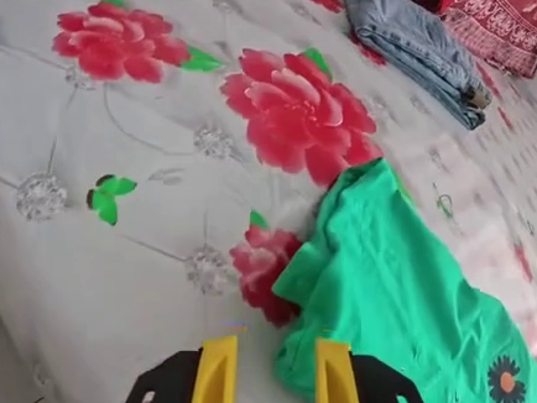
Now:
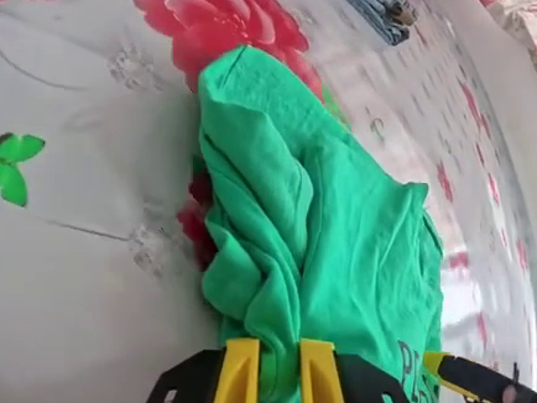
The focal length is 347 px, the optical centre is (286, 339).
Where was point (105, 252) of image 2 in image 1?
[167, 268]
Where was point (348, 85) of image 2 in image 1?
[415, 164]
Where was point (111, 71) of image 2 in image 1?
[195, 141]
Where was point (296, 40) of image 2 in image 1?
[363, 123]
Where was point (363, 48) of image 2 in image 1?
[436, 132]
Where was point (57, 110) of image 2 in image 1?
[150, 164]
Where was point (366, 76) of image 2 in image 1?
[437, 156]
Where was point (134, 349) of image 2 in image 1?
[173, 343]
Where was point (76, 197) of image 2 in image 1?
[153, 226]
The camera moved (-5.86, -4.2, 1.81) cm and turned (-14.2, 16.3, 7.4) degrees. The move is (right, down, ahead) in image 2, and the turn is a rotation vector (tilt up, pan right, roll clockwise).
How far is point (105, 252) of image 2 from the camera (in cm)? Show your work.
Match in image 1: (167, 268)
Lens distortion: too large to triangulate
Depth ≈ 16.8 cm
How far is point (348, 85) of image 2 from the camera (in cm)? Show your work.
Match in image 1: (415, 164)
Lens distortion: too large to triangulate
Depth ≈ 39.1 cm
